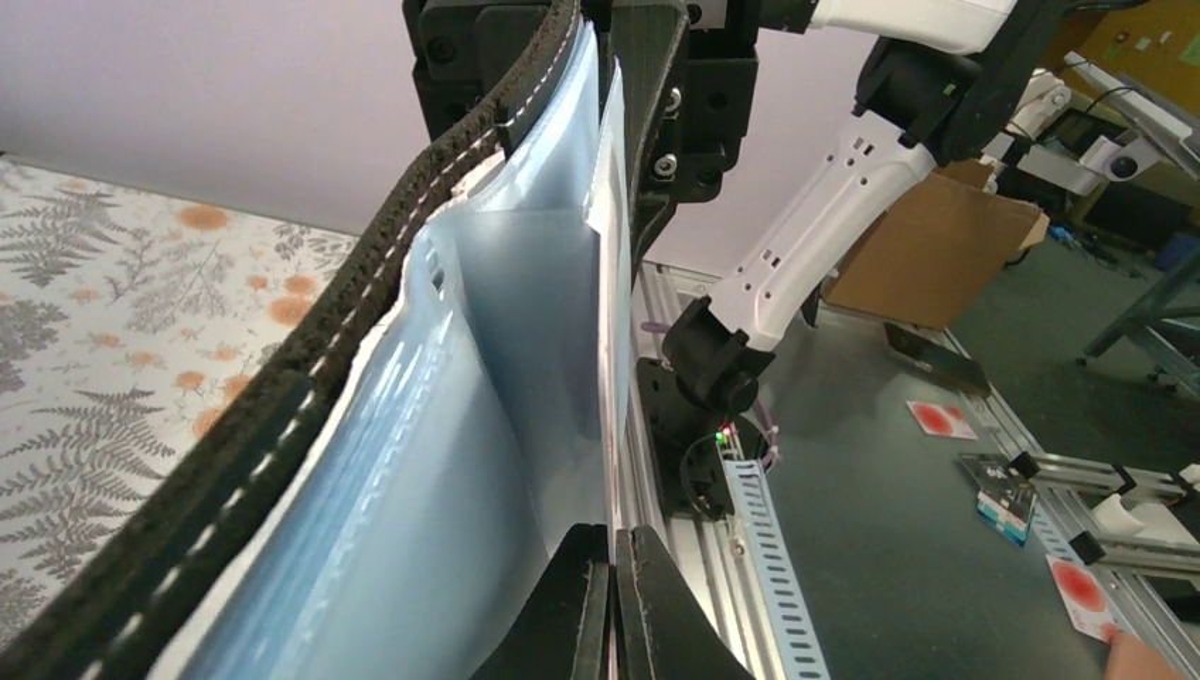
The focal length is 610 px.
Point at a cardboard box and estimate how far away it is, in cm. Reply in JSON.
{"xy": [936, 248], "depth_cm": 87.4}
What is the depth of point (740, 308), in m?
0.50
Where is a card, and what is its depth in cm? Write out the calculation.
Location: (1081, 591)
Endpoints: (1069, 562), (1101, 641)
Size in pixels = sqrt((1101 - 1069)^2 + (641 - 562)^2) = 85 px
True size: about 8.1 cm
Distance = focal length * true size / size in pixels = 610 * 8.1 / 85 = 58.1 cm
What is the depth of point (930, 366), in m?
0.87
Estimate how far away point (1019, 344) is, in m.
2.84
